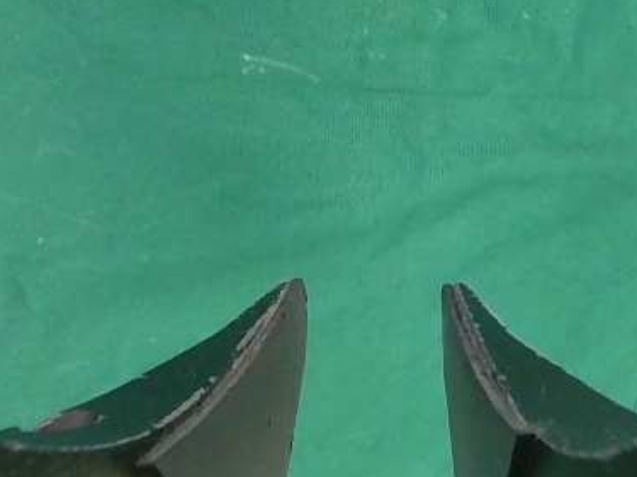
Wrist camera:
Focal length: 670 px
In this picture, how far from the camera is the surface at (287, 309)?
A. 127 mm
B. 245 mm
A
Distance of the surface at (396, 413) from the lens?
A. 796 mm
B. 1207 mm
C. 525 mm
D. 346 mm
D
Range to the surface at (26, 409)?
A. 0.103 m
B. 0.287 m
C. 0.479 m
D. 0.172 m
B
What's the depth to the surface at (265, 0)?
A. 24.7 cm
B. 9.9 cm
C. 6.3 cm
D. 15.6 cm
A
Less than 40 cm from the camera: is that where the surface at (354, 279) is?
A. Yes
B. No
A
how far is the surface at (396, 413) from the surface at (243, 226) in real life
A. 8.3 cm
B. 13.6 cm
B
